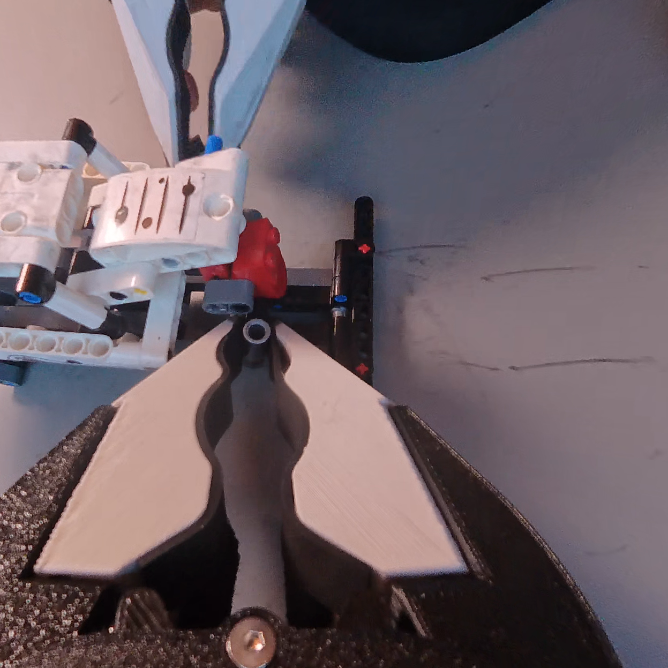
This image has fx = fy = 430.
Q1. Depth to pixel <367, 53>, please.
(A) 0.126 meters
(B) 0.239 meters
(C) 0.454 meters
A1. (B)

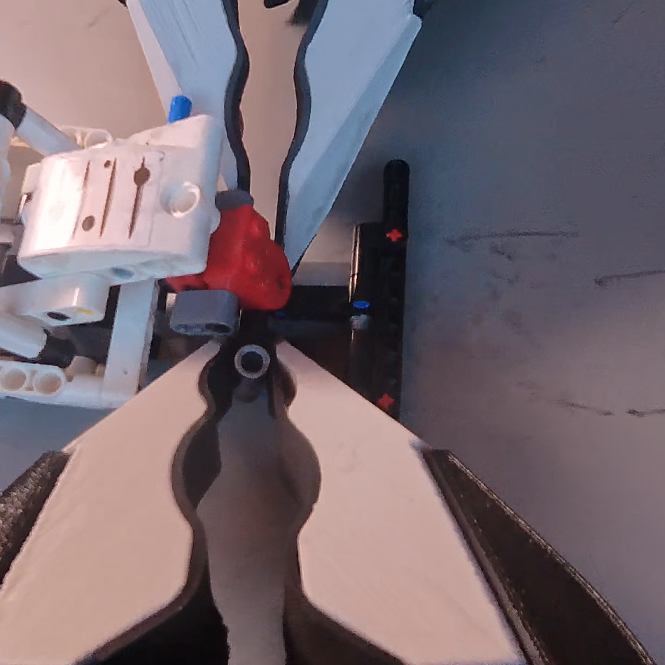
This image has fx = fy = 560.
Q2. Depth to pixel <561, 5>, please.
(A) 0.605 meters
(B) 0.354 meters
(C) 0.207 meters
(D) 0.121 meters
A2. (C)

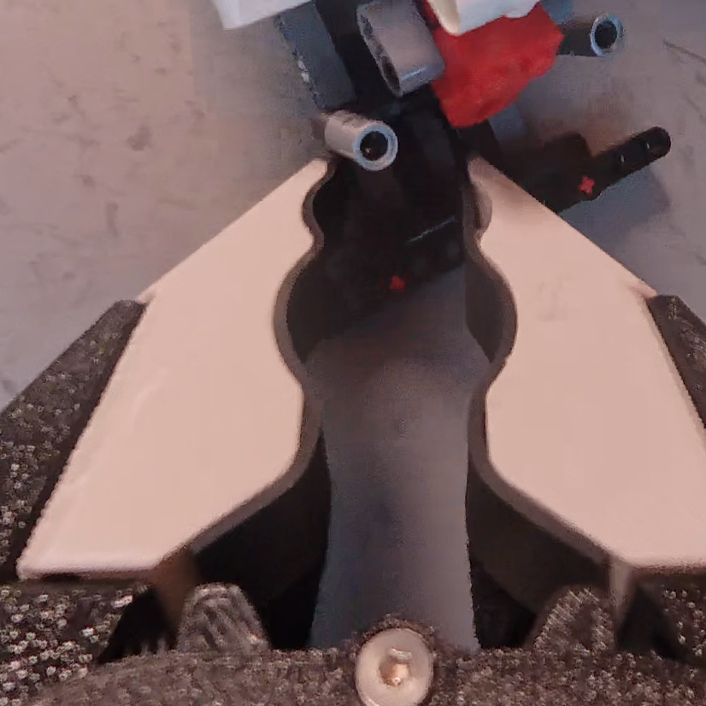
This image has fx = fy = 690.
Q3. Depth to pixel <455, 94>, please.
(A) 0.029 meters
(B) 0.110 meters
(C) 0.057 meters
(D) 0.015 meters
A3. (B)

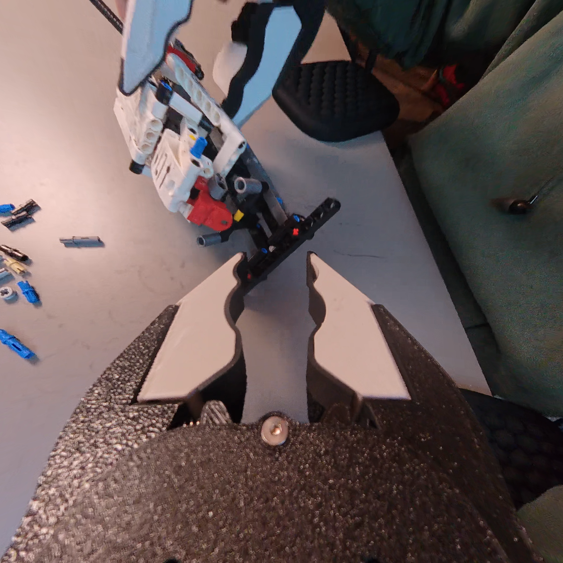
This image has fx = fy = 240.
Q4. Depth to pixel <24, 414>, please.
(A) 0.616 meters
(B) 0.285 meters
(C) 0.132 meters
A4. (C)

